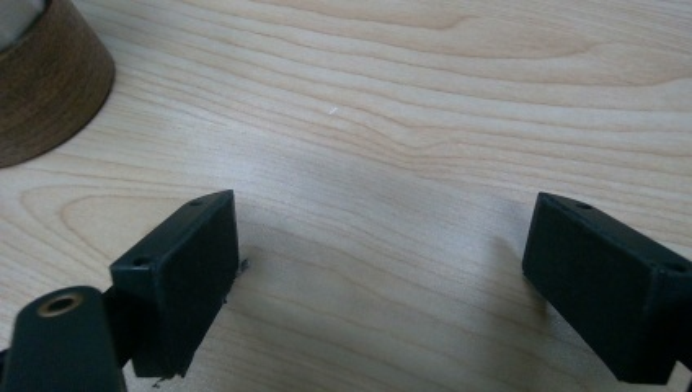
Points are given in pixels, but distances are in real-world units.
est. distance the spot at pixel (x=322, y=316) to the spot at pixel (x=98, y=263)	6.7 cm
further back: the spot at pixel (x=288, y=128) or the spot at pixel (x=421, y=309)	the spot at pixel (x=288, y=128)
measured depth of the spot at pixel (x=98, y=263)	10.2 cm
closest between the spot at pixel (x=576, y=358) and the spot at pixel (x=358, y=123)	the spot at pixel (x=576, y=358)
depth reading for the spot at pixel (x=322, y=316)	9.6 cm
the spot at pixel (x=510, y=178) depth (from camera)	11.5 cm
